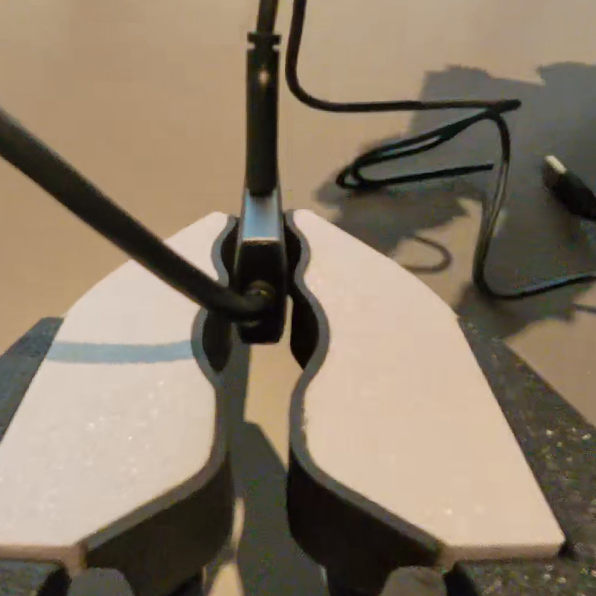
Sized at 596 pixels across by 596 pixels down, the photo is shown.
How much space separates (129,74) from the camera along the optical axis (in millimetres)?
284

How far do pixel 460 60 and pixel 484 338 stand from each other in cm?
29.5

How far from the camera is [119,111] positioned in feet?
0.884

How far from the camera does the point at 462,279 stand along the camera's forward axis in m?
0.257

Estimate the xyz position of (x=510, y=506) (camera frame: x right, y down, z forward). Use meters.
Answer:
(0.023, 0.023, 0.069)

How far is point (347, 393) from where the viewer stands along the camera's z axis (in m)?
0.082

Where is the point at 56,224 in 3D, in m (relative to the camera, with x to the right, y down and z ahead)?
(-0.096, -0.030, 0.231)

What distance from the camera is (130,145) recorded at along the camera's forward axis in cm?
26.0

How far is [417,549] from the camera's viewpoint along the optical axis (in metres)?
0.065

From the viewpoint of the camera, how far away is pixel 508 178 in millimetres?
297

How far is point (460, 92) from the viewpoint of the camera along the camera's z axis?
1.073 feet

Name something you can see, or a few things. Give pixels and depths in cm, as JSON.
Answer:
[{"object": "slim dark USB hub", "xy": [260, 265], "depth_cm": 10.4}]
